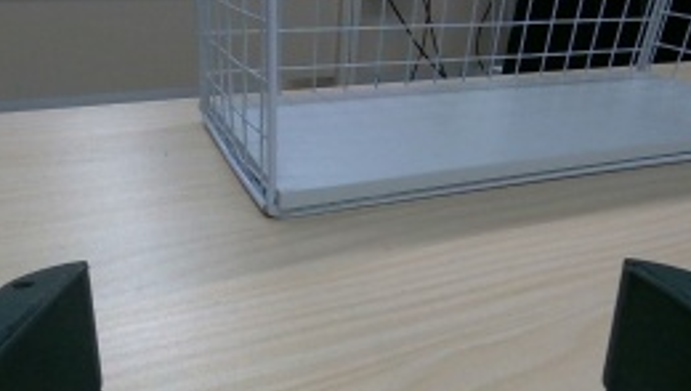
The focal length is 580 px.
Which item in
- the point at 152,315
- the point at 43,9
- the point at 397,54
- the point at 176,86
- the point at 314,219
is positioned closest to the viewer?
the point at 152,315

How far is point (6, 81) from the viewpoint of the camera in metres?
1.368

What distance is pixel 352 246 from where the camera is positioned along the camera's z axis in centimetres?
25.8

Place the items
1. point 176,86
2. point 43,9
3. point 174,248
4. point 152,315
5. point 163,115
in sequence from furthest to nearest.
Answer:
1. point 176,86
2. point 43,9
3. point 163,115
4. point 174,248
5. point 152,315

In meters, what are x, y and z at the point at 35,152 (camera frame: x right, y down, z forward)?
(-0.185, -0.026, 0.332)

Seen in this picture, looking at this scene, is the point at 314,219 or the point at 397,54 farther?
the point at 397,54

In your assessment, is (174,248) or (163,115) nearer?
(174,248)

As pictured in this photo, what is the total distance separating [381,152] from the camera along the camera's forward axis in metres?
0.340

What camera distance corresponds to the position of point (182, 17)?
147.6 cm

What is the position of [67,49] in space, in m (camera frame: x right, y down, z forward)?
(-0.685, -0.360, 1.396)

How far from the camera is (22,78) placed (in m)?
1.381

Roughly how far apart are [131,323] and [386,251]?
0.113 m

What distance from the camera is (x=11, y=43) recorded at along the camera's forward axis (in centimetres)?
133.9

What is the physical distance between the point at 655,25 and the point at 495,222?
35.4 centimetres

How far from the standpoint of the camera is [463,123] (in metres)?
0.395

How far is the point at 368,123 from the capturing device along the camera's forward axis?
37.8cm

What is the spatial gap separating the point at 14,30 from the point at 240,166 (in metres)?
1.296

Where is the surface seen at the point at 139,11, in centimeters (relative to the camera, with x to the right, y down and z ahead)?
(-51.3, -45.4, 142.8)

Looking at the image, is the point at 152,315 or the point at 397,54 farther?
the point at 397,54

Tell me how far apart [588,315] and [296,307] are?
0.111m

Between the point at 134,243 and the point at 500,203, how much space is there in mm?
188

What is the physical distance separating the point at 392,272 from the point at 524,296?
53mm

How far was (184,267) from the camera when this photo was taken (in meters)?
0.233
